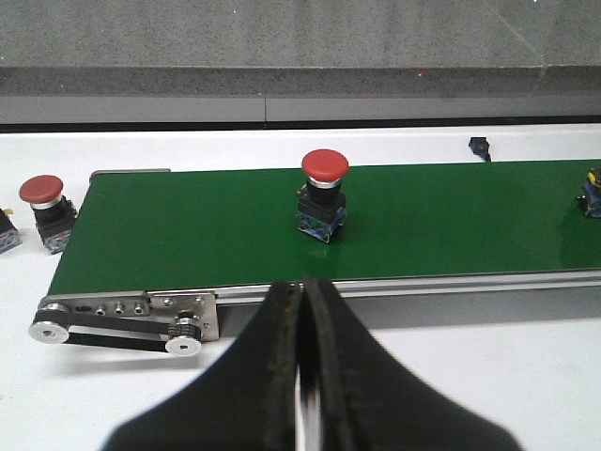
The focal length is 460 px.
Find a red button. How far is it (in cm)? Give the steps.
Pixel: (324, 164)
Endpoints: (302, 165), (348, 165)
Size in pixels = 348 − 302 = 46 px
True size ≈ 3.6 cm
Distance = focal length × true size ÷ size in pixels = 460 × 3.6 ÷ 46 = 36.0 cm
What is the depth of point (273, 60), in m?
0.60
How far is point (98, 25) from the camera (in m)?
0.67
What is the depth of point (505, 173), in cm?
48.3
